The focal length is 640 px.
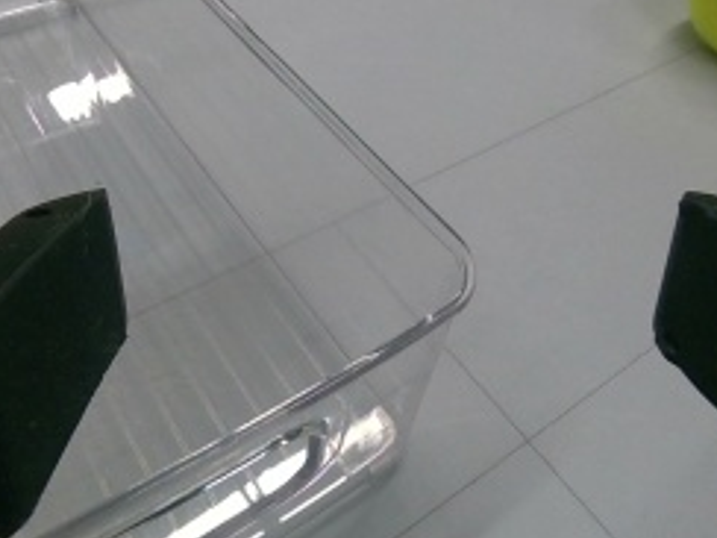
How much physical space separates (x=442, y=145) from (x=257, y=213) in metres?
0.08

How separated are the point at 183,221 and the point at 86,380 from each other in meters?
0.12

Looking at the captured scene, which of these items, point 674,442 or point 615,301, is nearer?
point 674,442

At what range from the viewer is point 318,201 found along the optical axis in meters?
0.22

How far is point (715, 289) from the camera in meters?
0.09

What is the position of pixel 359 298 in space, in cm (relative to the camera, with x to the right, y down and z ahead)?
(0.0, 0.9, 19.2)

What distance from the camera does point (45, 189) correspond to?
20.8 cm

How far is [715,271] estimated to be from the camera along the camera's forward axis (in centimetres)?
8.6

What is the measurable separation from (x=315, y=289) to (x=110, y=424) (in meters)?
0.07

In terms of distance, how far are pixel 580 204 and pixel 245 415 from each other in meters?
0.14

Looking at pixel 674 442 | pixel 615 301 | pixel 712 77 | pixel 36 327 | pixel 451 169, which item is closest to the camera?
pixel 36 327

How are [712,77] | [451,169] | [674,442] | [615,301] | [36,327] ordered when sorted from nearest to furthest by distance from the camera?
[36,327] → [674,442] → [615,301] → [451,169] → [712,77]

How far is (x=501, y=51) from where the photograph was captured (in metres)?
0.28

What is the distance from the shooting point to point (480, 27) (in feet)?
0.95

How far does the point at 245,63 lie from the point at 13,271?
20.5cm

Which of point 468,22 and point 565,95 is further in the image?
point 468,22

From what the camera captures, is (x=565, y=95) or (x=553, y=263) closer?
(x=553, y=263)

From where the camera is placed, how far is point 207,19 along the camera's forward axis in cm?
27.6

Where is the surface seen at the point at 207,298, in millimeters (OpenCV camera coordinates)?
(-45, 9, 187)

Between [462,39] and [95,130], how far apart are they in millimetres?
159

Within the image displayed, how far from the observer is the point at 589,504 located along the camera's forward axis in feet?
0.53

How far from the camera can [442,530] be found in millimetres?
153

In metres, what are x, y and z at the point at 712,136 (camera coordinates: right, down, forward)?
(0.141, -0.053, 0.255)
